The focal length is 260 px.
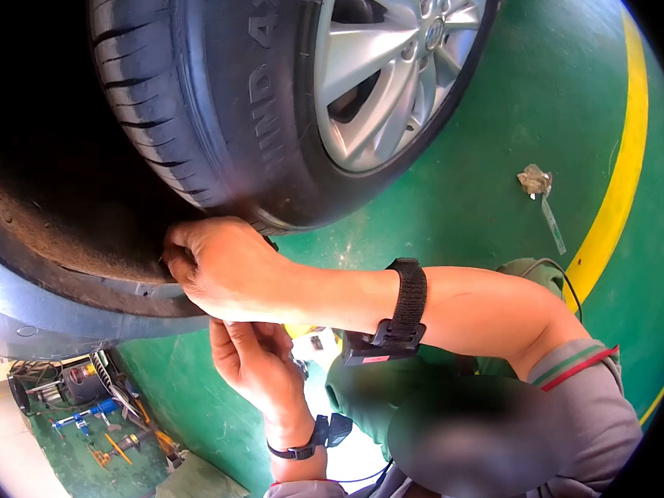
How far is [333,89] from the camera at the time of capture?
0.590 ft

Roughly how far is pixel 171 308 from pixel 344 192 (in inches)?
9.85

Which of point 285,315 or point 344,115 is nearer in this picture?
point 285,315

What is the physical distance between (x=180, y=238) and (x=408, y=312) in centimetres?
18.5

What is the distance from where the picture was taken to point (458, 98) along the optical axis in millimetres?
457

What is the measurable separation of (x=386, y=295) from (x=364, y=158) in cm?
24.9

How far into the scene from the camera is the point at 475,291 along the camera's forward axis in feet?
0.55

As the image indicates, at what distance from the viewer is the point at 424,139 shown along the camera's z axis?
47.9 centimetres

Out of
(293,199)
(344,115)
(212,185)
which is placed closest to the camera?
(212,185)

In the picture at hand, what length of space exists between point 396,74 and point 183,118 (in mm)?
263

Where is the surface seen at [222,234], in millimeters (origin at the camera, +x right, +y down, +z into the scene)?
(-79, -10, 176)

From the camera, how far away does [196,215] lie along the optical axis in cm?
19.7

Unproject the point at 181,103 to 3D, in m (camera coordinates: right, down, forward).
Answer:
(-0.070, -0.069, 0.093)

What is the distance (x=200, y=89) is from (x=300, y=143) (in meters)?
0.10

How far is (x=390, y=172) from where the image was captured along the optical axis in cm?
45.3

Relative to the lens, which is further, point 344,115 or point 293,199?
point 344,115

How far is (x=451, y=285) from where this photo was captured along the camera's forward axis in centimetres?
17.2

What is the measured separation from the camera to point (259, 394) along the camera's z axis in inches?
7.99

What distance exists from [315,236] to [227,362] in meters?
0.51

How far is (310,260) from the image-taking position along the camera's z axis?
0.73 m

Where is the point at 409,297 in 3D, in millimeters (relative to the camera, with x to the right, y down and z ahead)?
(53, 33, 167)

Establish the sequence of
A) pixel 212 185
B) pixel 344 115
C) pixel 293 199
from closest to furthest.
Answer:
pixel 212 185
pixel 293 199
pixel 344 115

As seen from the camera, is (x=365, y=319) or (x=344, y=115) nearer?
(x=365, y=319)
